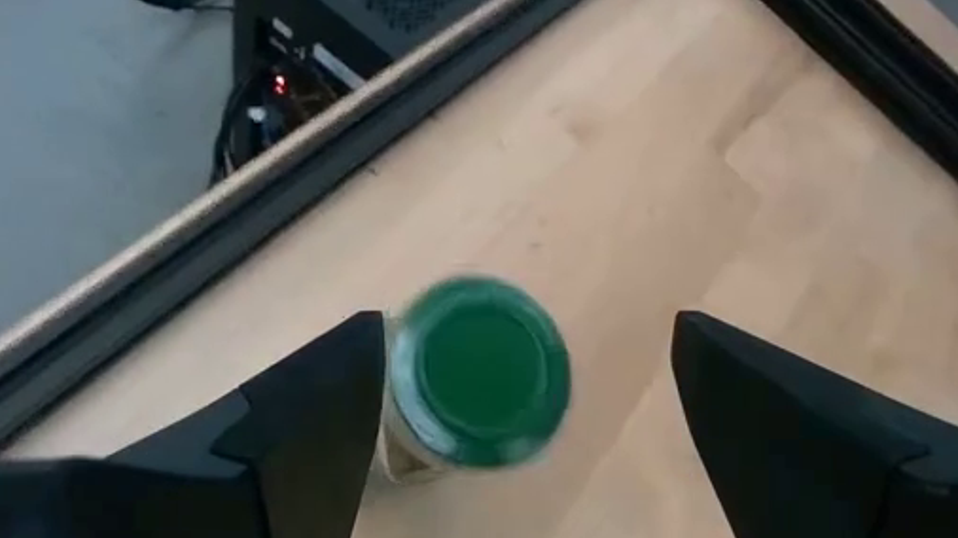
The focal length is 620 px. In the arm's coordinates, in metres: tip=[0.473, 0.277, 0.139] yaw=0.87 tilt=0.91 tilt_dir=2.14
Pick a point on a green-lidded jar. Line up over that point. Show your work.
Green-lidded jar: at (472, 377)
Spot straight below the gripper: (469, 391)
Gap right in the picture ≈ 0.000 m
Gap up in the picture ≈ 0.003 m
Picture right, in the arm's axes = (cos(yaw), sin(yaw)) = (cos(0.87), sin(0.87)) = (0.645, 0.764)
Picture up, in the arm's axes = (-sin(yaw), cos(yaw)) = (-0.764, 0.645)
Move = gap right × picture right + gap up × picture up = 0.000 × (0.645, 0.764) + 0.003 × (-0.764, 0.645) = (-0.002, 0.002) m
Goal = tip + move = (0.473, 0.277) + (-0.002, 0.002) = (0.471, 0.279) m
Distance to move = √((-0.002)² + 0.002²) = 0.003 m
Lined up already (within 0.02 m)? 0.003 < 0.02, so yes
